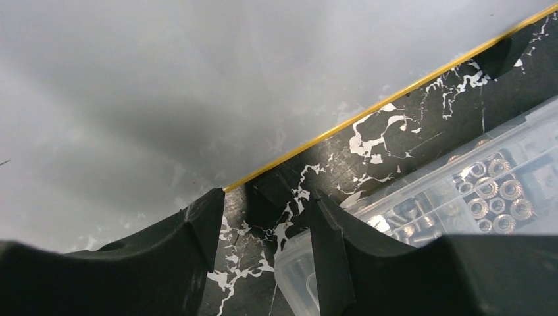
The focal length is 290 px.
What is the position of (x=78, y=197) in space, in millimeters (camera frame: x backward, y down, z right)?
(-174, 22, -124)

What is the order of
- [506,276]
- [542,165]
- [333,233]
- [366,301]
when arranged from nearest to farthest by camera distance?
[506,276]
[366,301]
[333,233]
[542,165]

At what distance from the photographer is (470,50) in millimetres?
172

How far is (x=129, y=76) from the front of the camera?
176mm

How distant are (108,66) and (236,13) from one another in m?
0.086

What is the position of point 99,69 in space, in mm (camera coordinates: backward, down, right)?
(-176, -57, -112)

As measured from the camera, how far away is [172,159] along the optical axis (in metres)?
0.177

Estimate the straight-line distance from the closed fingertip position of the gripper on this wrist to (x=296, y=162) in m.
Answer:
0.043

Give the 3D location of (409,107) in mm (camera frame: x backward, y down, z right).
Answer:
(-178, -33, 81)

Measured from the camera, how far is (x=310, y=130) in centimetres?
18.2

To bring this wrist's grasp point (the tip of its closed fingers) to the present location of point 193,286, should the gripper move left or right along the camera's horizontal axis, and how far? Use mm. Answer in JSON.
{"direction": "left", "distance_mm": 20}

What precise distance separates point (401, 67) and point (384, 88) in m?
0.017

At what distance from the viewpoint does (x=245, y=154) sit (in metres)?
0.183

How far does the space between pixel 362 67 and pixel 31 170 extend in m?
0.211

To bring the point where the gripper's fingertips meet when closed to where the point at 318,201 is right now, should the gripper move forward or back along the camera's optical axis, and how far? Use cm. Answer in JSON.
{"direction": "back", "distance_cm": 2.9}

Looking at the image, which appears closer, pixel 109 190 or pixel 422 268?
pixel 422 268

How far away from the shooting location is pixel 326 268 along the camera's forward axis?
3.95 inches

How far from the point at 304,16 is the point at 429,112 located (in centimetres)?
9.8

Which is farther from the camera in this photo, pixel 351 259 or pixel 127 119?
pixel 127 119

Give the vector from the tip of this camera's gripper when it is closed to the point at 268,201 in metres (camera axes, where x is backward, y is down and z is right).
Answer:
(-0.038, 0.009, 0.001)

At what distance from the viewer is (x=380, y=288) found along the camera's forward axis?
0.179ft

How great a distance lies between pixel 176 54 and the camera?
178mm

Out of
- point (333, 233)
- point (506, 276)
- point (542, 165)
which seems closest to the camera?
point (506, 276)

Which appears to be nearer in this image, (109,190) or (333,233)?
(333,233)

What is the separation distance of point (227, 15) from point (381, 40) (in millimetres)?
99

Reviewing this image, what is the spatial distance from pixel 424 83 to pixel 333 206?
0.376 ft

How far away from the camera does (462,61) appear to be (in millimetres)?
174
